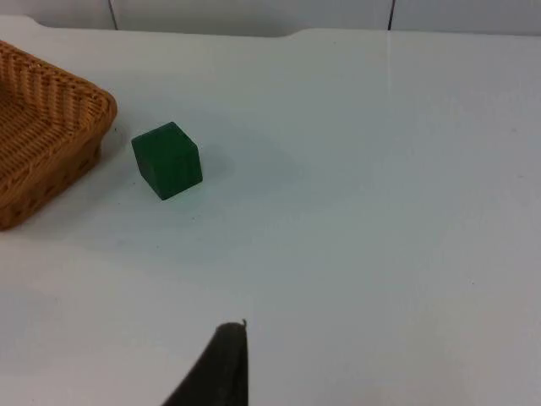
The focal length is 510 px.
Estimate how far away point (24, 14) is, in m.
0.771
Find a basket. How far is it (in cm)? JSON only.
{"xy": [57, 117], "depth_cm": 59.4}
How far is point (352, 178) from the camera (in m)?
0.544
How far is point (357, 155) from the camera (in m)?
0.567
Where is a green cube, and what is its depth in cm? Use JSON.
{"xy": [166, 152], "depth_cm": 49.9}
